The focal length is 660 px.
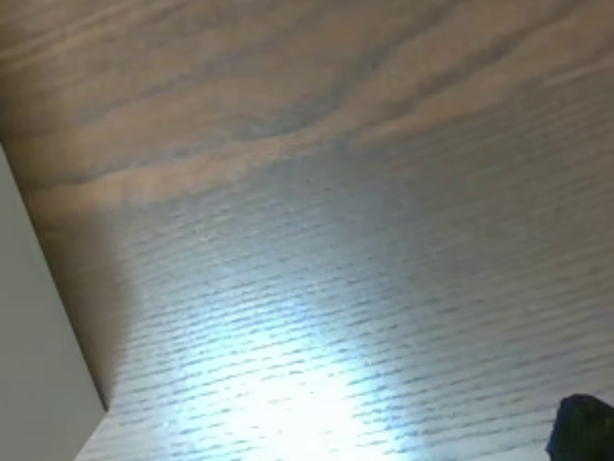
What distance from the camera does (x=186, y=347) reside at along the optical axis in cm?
31.0

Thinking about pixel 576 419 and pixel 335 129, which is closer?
pixel 576 419

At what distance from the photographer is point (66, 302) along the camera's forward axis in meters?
0.310

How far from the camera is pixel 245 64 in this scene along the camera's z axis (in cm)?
27.5

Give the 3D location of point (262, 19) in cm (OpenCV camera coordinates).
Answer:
(-1.9, -8.8, 27.0)

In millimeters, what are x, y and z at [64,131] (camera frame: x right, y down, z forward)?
(-110, -45, 288)

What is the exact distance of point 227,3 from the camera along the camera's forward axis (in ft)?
0.885

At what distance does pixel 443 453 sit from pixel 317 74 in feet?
0.589

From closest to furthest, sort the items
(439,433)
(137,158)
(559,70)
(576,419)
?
(576,419)
(559,70)
(137,158)
(439,433)

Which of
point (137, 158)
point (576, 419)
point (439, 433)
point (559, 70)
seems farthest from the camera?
point (439, 433)

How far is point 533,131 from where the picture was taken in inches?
10.80

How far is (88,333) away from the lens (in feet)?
1.026

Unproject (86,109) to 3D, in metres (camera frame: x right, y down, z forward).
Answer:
(-0.099, -0.054, 0.285)

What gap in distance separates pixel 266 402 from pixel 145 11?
0.608ft

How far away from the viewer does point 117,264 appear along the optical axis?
303 millimetres

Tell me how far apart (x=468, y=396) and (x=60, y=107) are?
223 mm

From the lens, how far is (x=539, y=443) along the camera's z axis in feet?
1.010

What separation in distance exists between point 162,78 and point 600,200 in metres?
0.188

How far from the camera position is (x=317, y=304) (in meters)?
0.300

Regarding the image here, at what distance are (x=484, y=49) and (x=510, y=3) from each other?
2.0cm

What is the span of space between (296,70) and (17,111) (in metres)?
0.129

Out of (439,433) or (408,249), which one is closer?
(408,249)
